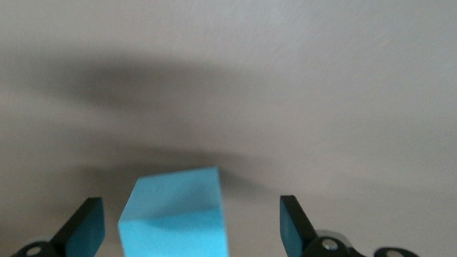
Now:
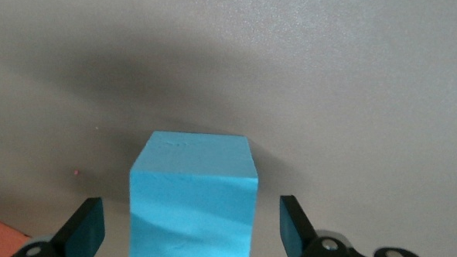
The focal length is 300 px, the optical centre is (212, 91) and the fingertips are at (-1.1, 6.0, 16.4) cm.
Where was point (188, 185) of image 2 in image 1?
[167, 227]
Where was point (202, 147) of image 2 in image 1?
[179, 187]
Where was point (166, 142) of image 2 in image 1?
[148, 187]
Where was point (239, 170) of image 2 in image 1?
[207, 205]
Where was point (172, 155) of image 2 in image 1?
[153, 199]
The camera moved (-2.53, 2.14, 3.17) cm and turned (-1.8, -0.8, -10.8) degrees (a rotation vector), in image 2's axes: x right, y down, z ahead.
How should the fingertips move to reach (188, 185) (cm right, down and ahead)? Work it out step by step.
Same point in image 1: (167, 227)
Lens distortion: small
Corrected for the turn = (167, 227) rotated by (1.8, 0.8, 10.8) degrees = (148, 205)
Shift in x = 148 - 188 = -40 px
Pixels from centre = 148 - 212 = -64 px
Depth = (focal length * move right - pixels from centre * move ahead) / shift = (300 * (-2.53) - (-64) * 3.17) / (-40) = (-759 - (-202.88)) / (-40) = -556.12 / (-40) = 13.9 cm
Right of the camera = (x - centre x) * depth / focal length = (188 - 212) * 13.9 / 300 = -1.1 cm
Down from the camera = (y - centre y) * depth / focal length = (185 - 91) * 13.9 / 300 = 4.4 cm
Offset = (right, down, depth) - fingertips = (-1.1, 4.4, 13.9) - (-1.1, 6.0, 16.4) = (0.0, -1.6, -2.5) cm
Would the fingertips close on that exact spot? no
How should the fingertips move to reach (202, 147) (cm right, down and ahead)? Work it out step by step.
Same point in image 1: (179, 187)
Lens distortion: small
Corrected for the turn = (179, 187) rotated by (1.8, 0.8, 10.8) degrees = (167, 169)
Shift in x = 167 - 202 = -35 px
Pixels from centre = 167 - 212 = -45 px
Depth = (focal length * move right - pixels from centre * move ahead) / shift = (300 * (-2.53) - (-45) * 3.17) / (-35) = (-759 - (-142.65)) / (-35) = -616.35 / (-35) = 17.6 cm
Right of the camera = (x - centre x) * depth / focal length = (202 - 212) * 17.6 / 300 = -0.6 cm
Down from the camera = (y - centre y) * depth / focal length = (147 - 91) * 17.6 / 300 = 3.3 cm
Offset = (right, down, depth) - fingertips = (-0.6, 3.3, 17.6) - (-1.1, 6.0, 16.4) = (0.5, -2.7, 1.2) cm
Would the fingertips close on that exact spot? no
